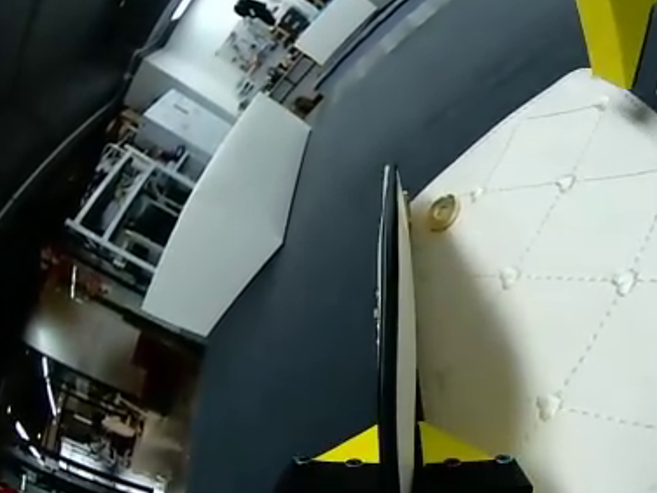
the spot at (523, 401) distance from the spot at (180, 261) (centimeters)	55
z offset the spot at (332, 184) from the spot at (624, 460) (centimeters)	42
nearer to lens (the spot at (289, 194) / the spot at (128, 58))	spot at (289, 194)
